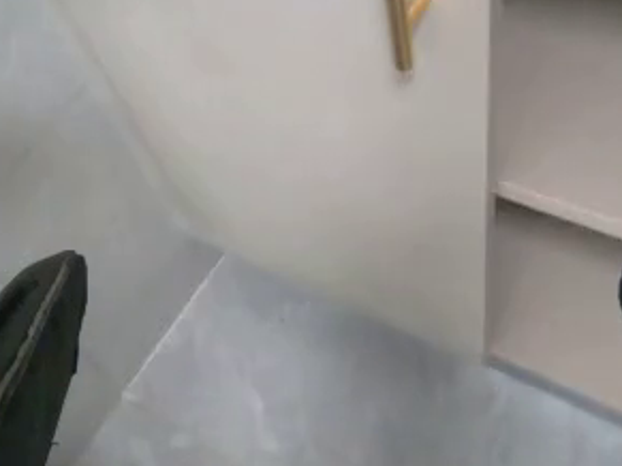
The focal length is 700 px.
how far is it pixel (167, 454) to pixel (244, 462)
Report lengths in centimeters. approximately 10.8cm
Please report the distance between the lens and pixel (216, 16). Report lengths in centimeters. approximately 48.4cm
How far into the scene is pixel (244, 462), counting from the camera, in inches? approximately 34.2in
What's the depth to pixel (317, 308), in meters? approximately 0.955m
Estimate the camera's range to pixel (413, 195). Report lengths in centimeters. approximately 54.0cm
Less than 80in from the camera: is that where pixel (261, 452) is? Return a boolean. true
